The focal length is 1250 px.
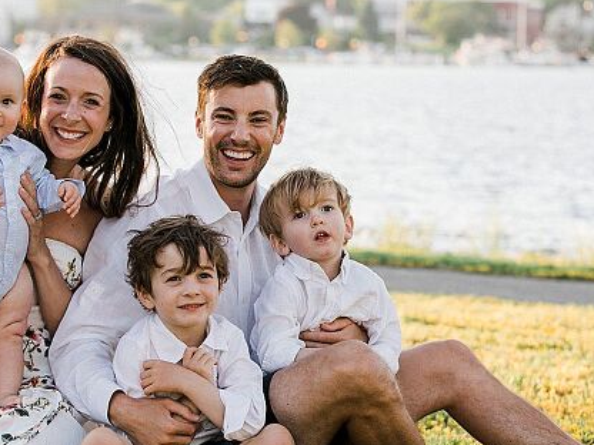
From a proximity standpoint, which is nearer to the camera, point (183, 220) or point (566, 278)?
point (183, 220)

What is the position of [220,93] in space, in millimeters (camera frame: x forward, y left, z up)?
(4647, 283, 479)

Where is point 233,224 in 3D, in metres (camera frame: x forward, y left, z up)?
(4.66, 0.24, -0.01)

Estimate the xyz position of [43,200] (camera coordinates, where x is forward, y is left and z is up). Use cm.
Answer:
(447, 90, 8)

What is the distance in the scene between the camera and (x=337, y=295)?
4.50 metres

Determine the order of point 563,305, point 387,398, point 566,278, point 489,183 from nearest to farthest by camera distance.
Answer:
point 387,398, point 563,305, point 566,278, point 489,183

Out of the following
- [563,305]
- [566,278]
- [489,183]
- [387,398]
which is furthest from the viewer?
[489,183]

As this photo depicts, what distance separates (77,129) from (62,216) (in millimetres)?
344

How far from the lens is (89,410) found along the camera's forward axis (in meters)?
4.31

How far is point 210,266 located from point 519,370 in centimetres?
395

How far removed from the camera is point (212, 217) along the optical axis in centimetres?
462

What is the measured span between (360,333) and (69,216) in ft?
3.83

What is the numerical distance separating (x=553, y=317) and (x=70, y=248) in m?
6.24

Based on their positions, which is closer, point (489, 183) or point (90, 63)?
point (90, 63)

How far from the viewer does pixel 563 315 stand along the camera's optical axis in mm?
10212

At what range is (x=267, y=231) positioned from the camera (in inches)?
182

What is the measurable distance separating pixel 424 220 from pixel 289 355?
2071cm

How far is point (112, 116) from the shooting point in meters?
4.71

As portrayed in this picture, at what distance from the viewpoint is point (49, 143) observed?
15.0ft

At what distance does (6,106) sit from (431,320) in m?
5.84

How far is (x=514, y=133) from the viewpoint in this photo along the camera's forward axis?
181ft

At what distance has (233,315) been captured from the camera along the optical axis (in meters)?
4.59
